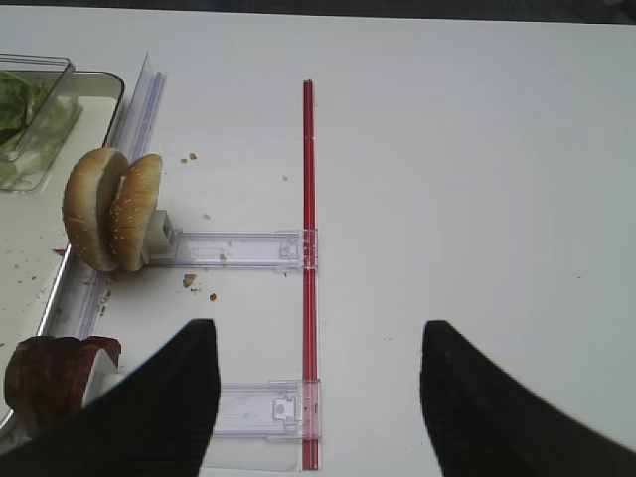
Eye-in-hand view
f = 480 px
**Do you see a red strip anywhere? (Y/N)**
Y

